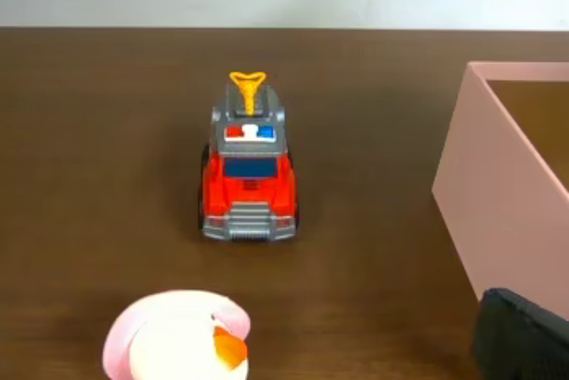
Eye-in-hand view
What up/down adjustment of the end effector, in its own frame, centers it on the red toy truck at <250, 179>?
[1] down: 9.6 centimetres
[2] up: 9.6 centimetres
[1]
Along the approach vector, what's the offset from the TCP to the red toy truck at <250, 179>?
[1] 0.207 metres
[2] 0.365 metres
[1]
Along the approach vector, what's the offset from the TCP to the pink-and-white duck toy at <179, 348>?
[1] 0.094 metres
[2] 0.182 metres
[1]
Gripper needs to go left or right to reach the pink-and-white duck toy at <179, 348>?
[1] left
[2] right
[1]
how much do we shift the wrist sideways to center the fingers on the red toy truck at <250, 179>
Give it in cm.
Right: 1.4 centimetres
